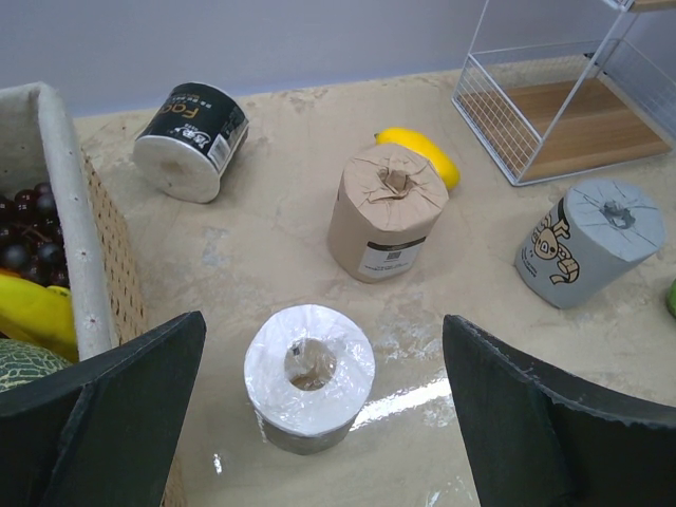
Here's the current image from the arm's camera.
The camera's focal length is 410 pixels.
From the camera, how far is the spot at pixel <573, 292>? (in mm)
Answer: 447 mm
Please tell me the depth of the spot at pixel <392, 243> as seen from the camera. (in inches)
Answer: 15.6 in
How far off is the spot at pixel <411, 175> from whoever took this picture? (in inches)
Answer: 16.2 in
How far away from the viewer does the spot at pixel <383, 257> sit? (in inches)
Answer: 16.5 in
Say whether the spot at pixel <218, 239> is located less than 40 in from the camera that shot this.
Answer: Yes
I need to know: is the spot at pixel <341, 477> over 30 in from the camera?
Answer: No
